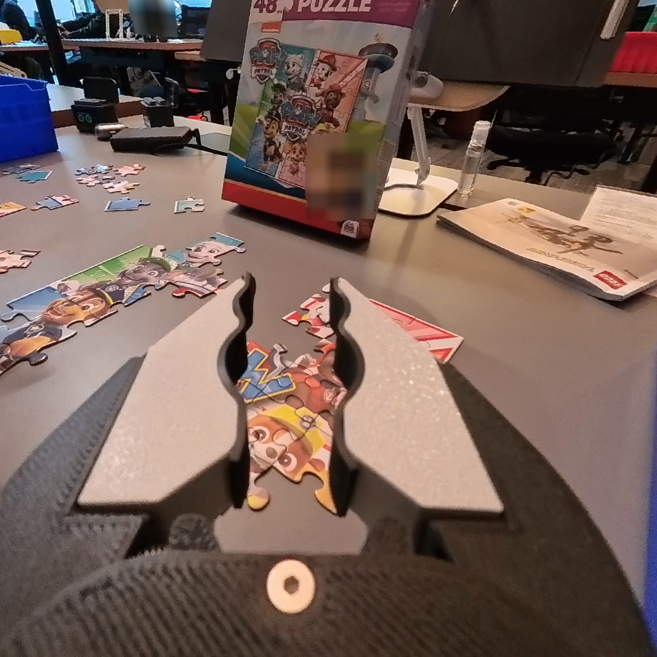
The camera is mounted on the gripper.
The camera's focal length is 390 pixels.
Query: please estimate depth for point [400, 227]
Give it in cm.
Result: It's about 44.9 centimetres away.
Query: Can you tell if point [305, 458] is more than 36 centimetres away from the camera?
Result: No.
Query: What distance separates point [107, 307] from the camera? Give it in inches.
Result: It's 11.6 inches away.
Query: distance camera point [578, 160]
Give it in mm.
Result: Maybe 1870 millimetres.
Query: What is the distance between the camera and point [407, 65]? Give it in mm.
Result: I'd estimate 344 millimetres.
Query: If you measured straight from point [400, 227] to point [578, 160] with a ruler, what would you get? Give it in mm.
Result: Around 1873 millimetres, point to point.
